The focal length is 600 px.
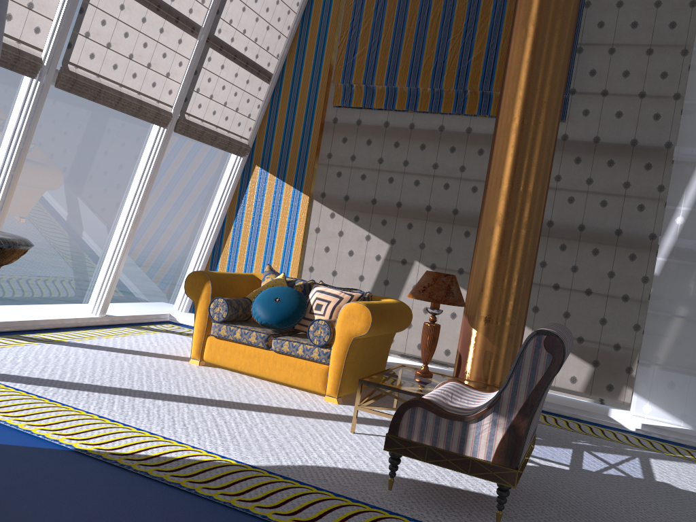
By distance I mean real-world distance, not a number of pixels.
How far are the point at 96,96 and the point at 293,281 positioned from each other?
238 cm

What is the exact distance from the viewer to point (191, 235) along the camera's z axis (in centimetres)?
3182

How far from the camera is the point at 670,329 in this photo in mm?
5658

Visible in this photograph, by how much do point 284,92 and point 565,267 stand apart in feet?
12.9

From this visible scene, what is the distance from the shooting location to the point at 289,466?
3.24 metres

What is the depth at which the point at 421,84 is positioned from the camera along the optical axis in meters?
6.66

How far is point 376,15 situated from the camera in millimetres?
6906

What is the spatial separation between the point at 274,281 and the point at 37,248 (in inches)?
976

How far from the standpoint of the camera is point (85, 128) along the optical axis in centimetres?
2688

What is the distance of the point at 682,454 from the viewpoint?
4.91m

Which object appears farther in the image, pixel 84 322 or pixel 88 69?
pixel 84 322

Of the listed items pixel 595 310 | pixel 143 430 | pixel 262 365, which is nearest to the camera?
pixel 143 430

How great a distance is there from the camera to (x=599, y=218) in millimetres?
6076

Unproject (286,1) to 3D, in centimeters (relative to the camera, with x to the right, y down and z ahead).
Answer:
(-87, -312, 706)

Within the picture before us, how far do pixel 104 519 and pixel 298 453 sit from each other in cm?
127

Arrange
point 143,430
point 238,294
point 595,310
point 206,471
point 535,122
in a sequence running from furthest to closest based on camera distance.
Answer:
point 595,310, point 238,294, point 535,122, point 143,430, point 206,471

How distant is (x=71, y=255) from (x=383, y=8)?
81.2 feet

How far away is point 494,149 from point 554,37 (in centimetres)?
93

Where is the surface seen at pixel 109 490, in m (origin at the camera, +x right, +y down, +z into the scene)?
(-1.11, 0.98, 2.65)

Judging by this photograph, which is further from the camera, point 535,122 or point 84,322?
point 84,322

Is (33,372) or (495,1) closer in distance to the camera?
(33,372)

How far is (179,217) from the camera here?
31.1 metres

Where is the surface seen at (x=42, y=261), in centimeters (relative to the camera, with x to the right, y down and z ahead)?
(-1407, -27, 2664)
